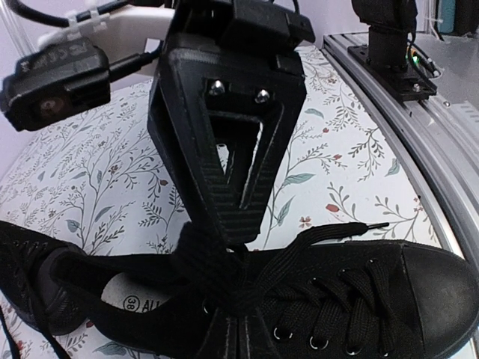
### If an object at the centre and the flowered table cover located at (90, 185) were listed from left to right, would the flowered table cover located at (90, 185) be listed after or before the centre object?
before

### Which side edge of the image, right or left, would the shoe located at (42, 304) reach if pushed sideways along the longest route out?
right

